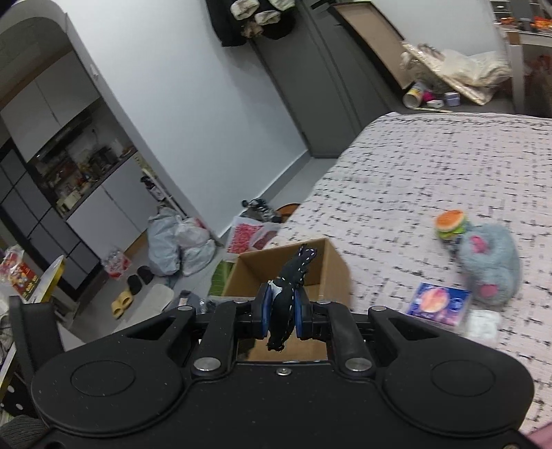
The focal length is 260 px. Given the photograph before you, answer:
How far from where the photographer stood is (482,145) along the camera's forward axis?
1.309 ft

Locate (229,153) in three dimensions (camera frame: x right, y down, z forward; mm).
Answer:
(-304, -423, 1402)

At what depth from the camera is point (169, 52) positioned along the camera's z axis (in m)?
1.021

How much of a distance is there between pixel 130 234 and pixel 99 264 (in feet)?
2.162

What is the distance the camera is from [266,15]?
2.976 ft

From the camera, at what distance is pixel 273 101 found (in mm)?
1521

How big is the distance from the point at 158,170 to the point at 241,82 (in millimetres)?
703

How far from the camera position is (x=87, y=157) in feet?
6.497

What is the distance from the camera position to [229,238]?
1290 mm

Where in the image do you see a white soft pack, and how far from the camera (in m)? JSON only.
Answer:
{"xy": [485, 323], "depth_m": 0.180}

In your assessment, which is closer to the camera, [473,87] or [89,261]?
[473,87]

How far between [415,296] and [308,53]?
1.366 m

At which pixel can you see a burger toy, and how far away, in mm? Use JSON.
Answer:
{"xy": [450, 225], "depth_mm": 292}

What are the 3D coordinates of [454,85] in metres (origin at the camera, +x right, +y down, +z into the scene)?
(0.535, -0.447, 0.582)

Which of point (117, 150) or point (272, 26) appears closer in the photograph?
point (272, 26)

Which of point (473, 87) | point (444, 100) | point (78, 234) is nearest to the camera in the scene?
point (473, 87)

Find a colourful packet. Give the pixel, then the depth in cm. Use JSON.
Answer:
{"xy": [438, 302], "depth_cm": 24.5}

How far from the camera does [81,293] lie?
215.5 cm

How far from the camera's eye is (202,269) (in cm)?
139.9

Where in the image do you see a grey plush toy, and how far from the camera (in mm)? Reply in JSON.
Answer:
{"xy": [489, 262], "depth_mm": 200}

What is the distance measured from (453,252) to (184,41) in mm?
1495
